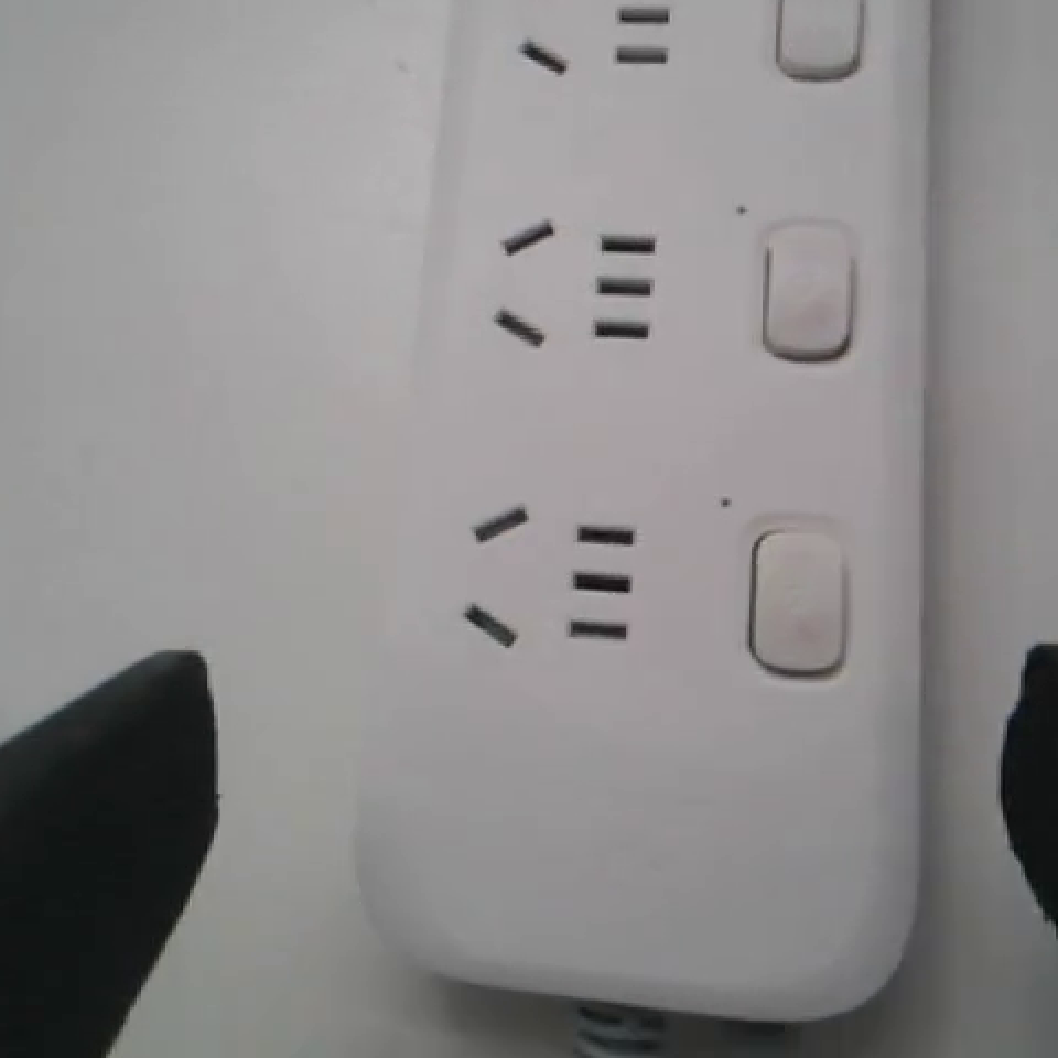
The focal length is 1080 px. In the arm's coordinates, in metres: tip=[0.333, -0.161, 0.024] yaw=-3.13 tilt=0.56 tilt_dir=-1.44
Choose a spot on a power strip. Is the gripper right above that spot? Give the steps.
Power strip: at (653, 730)
Where the gripper would land: (626, 760)
Offset right in the image ≈ 0.004 m
Offset up in the image ≈ 0.004 m
Image right, in the arm's axes = (cos(yaw), sin(yaw)) = (cos(-3.13), sin(-3.13)) = (-1.000, -0.012)
Image up, in the arm's axes = (-sin(yaw), cos(yaw)) = (0.012, -1.000)
Move = offset right × image right + offset up × image up = 0.004 × (-1.000, -0.012) + 0.004 × (0.012, -1.000) = (-0.004, -0.004) m
New position = tip + move = (0.333, -0.161) + (-0.004, -0.004) = (0.329, -0.165) m
Distance to move = √((-0.004)² + (-0.004)²) = 0.006 m
Lined up (within 0.02 m)? 0.006 < 0.02, so yes
